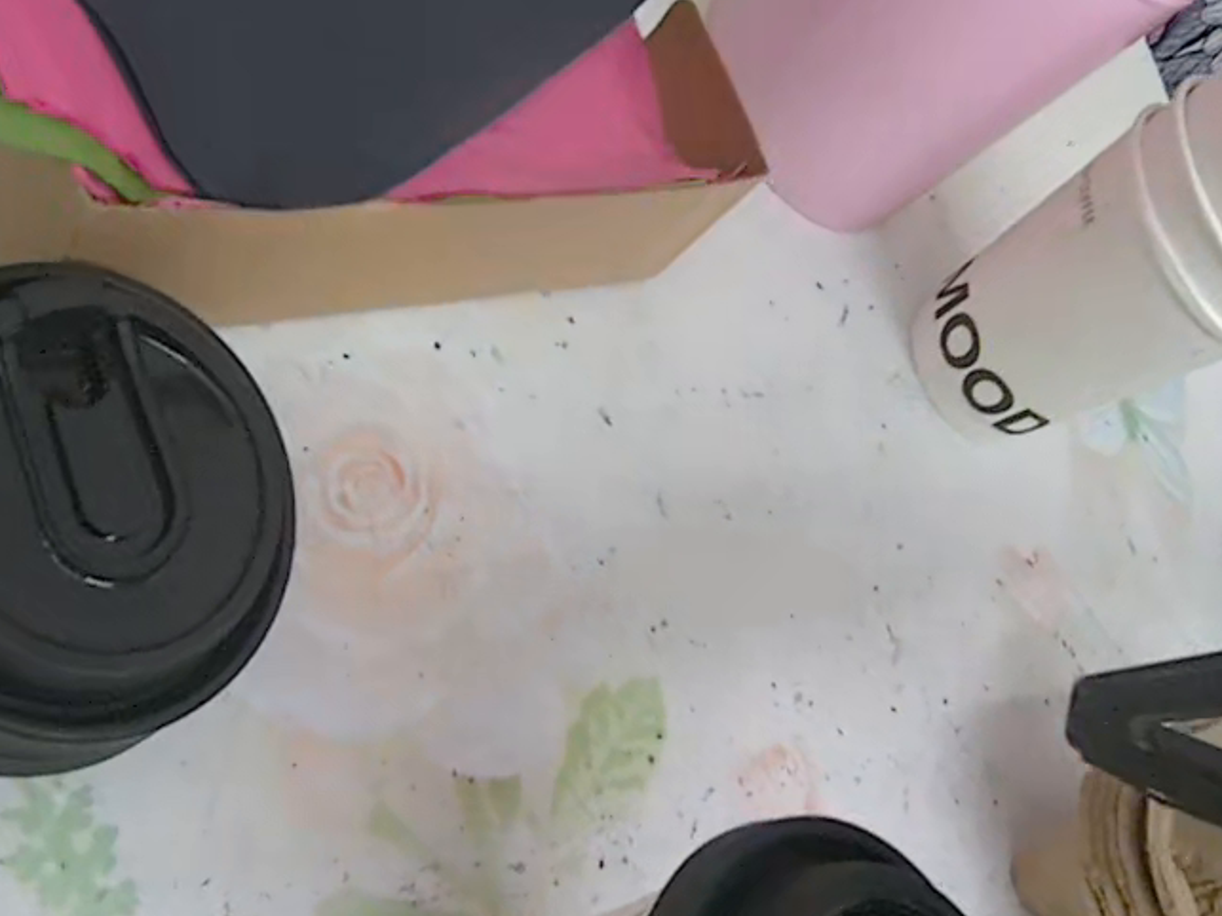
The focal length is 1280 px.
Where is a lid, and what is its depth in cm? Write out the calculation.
Location: (44, 476)
Edges: (6, 268), (90, 741)
Size in pixels = √((90 - 6)² + (741 - 268)²) = 480 px
Physical size ≈ 8.3 cm
Distance = focal length × physical size / size in pixels = 1280 × 8.3 / 480 = 22.1 cm
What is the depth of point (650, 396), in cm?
38.6
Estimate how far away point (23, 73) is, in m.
0.239
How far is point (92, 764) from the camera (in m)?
0.253
